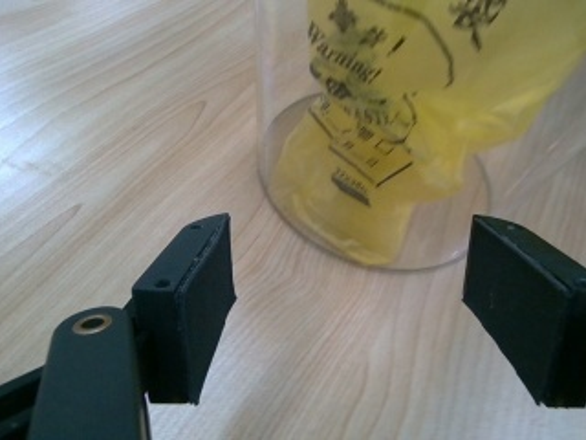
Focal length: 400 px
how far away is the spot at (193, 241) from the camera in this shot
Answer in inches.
~3.5 in.
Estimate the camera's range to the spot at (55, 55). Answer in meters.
~0.257 m.
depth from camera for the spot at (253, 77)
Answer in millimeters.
~269 mm.
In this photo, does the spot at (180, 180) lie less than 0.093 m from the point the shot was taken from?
No.
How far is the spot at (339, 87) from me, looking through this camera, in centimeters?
~14.4 cm.
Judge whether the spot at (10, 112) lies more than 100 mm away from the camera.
Yes.
